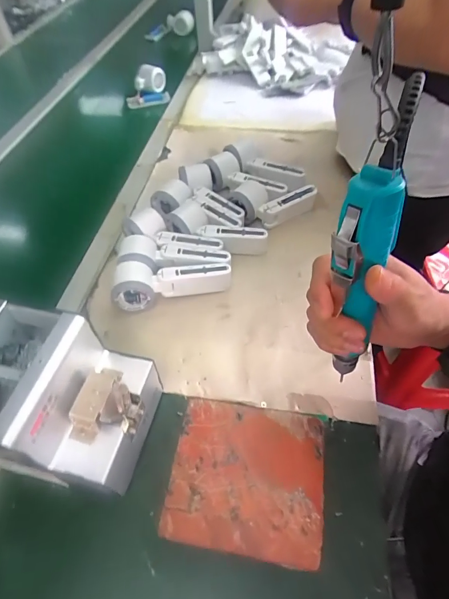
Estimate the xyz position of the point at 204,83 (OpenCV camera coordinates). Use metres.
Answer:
(-0.050, -0.552, 0.922)

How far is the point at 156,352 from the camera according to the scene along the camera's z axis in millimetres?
469

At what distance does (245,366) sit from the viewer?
1.487ft

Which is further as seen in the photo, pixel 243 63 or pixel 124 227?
pixel 243 63

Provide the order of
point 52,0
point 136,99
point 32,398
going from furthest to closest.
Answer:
point 52,0, point 136,99, point 32,398

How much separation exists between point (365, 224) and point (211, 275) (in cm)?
29.3

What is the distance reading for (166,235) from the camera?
1.777ft

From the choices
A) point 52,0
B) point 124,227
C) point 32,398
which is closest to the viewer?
point 32,398

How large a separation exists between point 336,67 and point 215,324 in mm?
793

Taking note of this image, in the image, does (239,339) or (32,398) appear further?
(239,339)

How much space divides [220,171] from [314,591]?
598 millimetres

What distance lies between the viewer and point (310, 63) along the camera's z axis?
95.3 cm

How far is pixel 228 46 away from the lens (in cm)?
94.9

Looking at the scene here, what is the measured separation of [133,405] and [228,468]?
111 millimetres

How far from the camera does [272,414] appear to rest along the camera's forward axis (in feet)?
1.249

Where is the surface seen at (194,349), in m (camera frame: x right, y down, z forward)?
(-0.039, 0.066, 0.474)

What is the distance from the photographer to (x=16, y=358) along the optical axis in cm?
37.9

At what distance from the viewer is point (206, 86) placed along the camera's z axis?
91.4 cm

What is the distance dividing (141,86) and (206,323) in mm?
729

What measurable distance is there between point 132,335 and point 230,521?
254 mm

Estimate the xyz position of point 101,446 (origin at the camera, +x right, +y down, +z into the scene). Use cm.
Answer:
(-11.3, 13.4, 33.1)

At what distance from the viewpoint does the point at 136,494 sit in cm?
37.0
